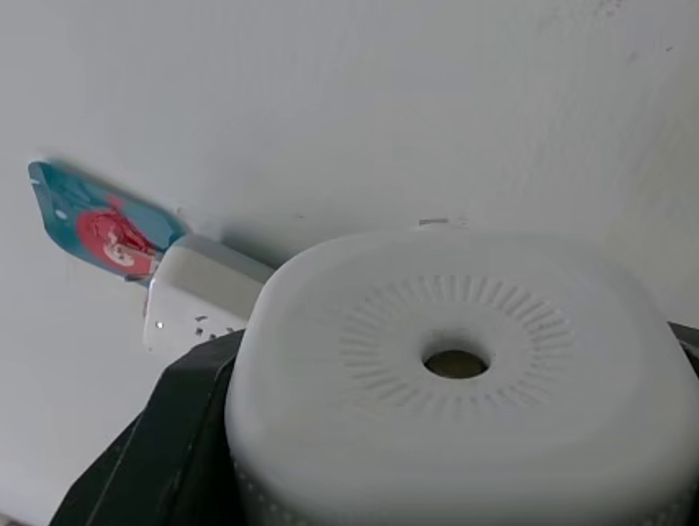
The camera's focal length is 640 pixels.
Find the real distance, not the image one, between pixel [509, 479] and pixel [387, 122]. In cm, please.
~16.4 cm
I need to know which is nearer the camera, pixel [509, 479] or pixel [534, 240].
pixel [509, 479]
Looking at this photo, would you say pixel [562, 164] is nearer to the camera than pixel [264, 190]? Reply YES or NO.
YES
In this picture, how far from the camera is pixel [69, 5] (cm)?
~22.7 cm
